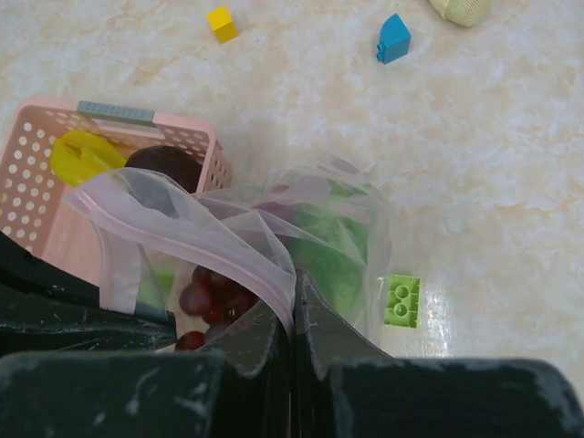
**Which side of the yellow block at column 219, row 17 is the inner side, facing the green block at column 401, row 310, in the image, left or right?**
Right.

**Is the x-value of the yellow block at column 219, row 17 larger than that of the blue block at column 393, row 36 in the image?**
No.

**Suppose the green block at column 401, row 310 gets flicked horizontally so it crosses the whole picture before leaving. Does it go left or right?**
Left.

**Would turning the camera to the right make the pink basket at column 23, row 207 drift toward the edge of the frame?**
Yes.

